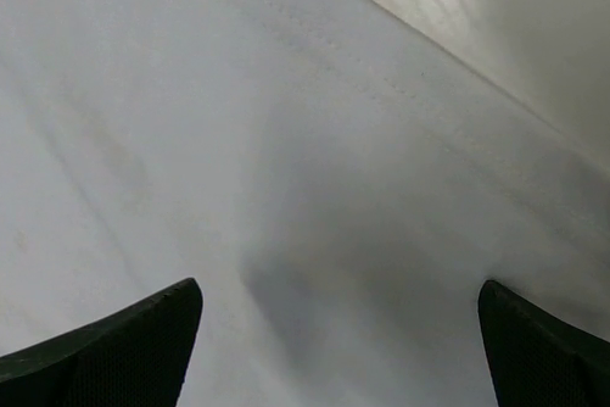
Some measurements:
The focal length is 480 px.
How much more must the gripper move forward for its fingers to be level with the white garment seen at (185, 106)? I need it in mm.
Around 46 millimetres.
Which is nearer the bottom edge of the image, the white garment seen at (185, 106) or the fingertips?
The fingertips.
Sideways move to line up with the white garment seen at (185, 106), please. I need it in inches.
1.9 inches to the left.
